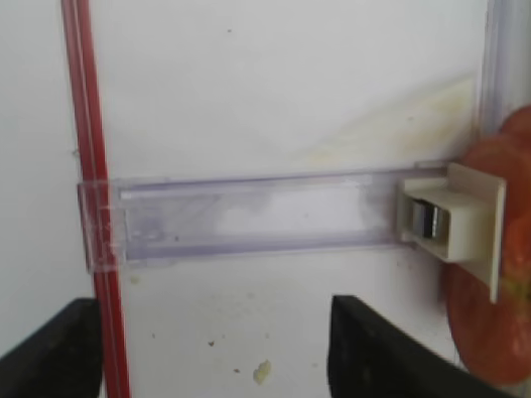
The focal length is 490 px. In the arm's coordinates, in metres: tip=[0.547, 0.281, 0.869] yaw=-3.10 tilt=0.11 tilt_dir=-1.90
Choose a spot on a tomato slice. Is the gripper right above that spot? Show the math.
Tomato slice: at (492, 335)
Going straight down, the gripper lands at: (203, 222)
Error right in the image: about 0.105 m
Error up in the image: about -0.031 m
Image right, in the arm's axes = (cos(yaw), sin(yaw)) = (cos(-3.10), sin(-3.10)) = (-0.999, -0.042)
Image up, in the arm's axes = (-sin(yaw), cos(yaw)) = (0.042, -0.999)
Move = error right * image right + error up * image up = 0.105 * (-0.999, -0.042) + (-0.031) * (0.042, -0.999) = (-0.106, 0.027) m
New position = tip + move = (0.547, 0.281) + (-0.106, 0.027) = (0.441, 0.308) m
Length of the move = sqrt((-0.106)^2 + 0.027^2) = 0.109 m
Lined up (within 0.02 m)? 0.109 >= 0.02, so no
